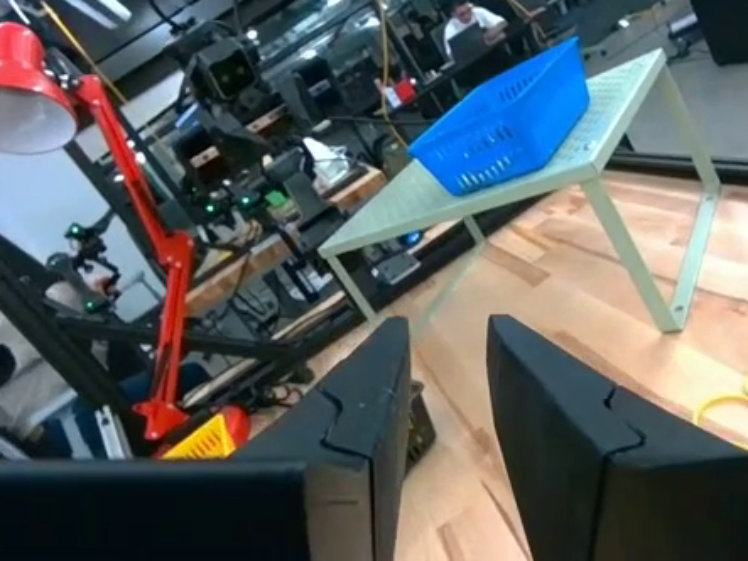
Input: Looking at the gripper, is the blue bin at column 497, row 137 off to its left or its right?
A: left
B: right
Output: B
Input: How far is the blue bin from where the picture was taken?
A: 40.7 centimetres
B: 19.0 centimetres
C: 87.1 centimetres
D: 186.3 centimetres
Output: A
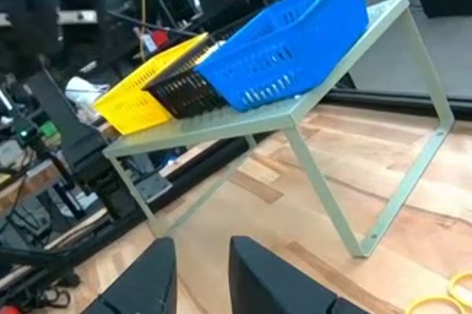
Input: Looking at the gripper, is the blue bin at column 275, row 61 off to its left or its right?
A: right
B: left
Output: A
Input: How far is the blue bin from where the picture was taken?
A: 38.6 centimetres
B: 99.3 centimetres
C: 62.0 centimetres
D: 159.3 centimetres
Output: A
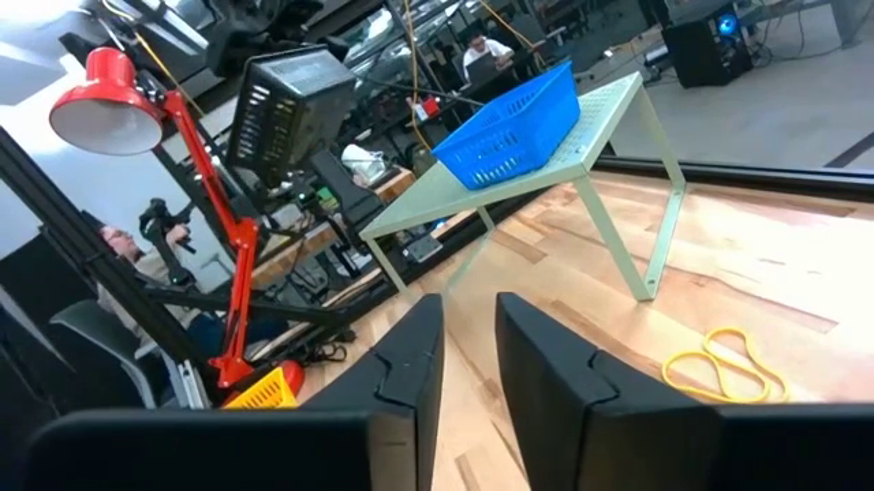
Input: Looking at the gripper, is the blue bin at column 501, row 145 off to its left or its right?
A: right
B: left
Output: A
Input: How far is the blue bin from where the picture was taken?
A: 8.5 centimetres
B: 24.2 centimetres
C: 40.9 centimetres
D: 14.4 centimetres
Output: C
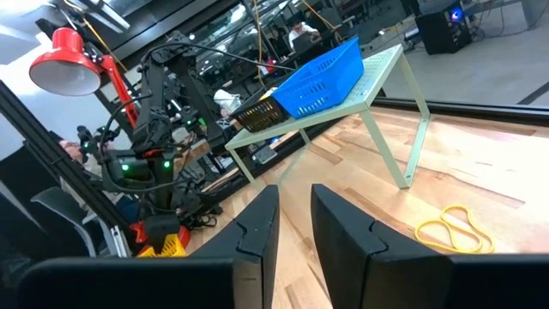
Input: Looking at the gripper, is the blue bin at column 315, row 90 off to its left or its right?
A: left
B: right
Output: B
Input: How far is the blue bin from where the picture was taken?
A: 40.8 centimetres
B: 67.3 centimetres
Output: A
